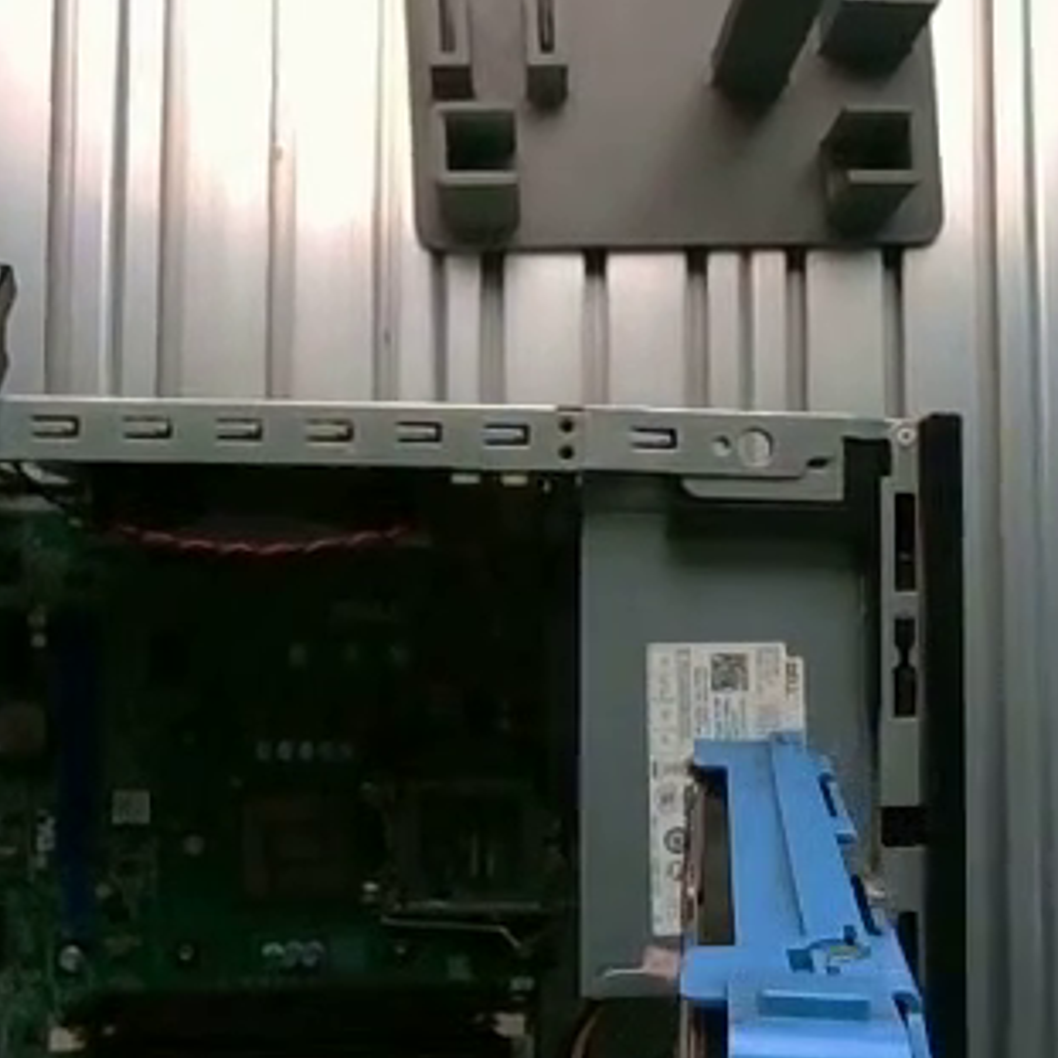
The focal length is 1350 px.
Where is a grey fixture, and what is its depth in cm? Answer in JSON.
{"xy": [658, 15], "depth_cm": 52.6}
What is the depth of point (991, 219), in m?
0.551
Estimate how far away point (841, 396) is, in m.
0.538
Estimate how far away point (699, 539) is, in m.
0.364
